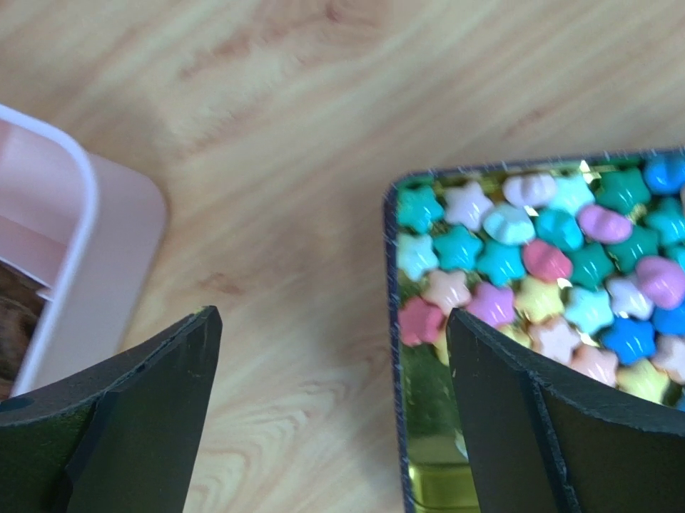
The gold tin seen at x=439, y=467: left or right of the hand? right
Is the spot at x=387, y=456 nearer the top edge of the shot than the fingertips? no
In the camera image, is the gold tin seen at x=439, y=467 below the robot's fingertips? yes
